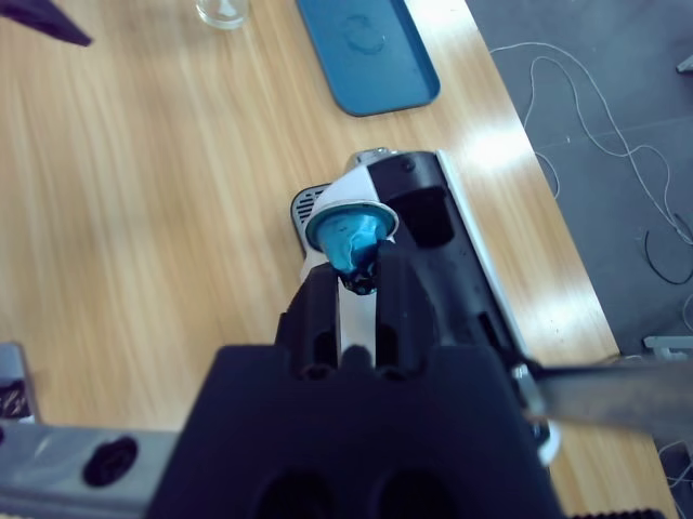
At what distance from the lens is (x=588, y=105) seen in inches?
66.67

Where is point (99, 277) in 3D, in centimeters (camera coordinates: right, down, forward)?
(-26.2, 0.3, 32.7)

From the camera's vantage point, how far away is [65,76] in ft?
1.170

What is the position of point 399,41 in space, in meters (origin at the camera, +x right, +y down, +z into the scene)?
(0.066, -0.352, 0.484)

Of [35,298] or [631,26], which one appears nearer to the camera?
[35,298]

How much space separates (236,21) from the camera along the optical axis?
42.2 cm

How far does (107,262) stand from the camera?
1.089 feet

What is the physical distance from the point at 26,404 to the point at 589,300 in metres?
0.683

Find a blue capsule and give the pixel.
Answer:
[354,234]

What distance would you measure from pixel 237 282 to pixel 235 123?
0.200 meters

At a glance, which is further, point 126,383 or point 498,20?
point 498,20

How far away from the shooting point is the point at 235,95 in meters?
0.404

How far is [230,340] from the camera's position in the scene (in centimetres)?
34.7

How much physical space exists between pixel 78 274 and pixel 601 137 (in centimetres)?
219.1

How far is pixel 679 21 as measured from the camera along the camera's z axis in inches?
86.20

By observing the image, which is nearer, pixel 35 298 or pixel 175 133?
pixel 35 298

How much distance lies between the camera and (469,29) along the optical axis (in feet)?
1.733

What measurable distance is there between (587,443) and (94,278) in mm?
632
